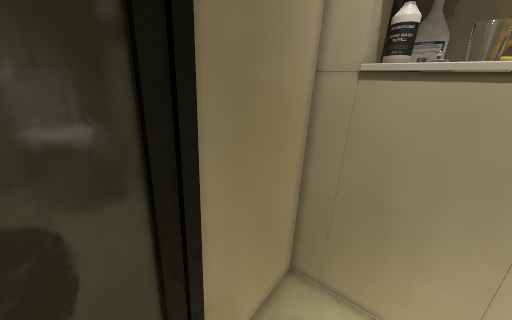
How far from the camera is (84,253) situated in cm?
29.1

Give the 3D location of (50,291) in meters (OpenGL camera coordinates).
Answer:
(-0.262, -0.168, -0.270)

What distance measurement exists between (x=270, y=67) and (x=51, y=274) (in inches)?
20.67

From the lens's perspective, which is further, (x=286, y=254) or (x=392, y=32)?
(x=286, y=254)

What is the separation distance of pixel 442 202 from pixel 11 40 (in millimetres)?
866

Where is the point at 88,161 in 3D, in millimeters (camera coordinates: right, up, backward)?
(-214, -2, -270)

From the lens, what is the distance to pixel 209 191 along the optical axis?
437 mm

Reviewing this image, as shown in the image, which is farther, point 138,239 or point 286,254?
point 286,254

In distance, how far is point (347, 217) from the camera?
2.471 feet

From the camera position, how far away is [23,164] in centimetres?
22.4

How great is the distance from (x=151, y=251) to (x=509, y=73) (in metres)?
0.82

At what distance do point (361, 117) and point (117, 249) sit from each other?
0.69 meters

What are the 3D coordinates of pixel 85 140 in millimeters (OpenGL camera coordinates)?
(-212, 24, -262)

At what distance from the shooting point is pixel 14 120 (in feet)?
0.70

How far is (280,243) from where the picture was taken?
0.82 m

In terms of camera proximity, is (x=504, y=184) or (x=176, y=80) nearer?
(x=176, y=80)

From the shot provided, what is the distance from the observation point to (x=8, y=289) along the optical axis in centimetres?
23.8

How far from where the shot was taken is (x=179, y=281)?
1.413ft

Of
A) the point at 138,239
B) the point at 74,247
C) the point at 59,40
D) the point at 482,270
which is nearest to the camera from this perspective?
the point at 59,40

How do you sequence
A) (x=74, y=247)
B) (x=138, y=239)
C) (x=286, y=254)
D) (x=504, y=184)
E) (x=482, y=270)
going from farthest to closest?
(x=286, y=254) > (x=482, y=270) > (x=504, y=184) > (x=138, y=239) > (x=74, y=247)

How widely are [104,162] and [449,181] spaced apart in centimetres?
77.2

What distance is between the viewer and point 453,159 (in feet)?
1.80

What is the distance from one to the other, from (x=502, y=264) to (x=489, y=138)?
0.33 m
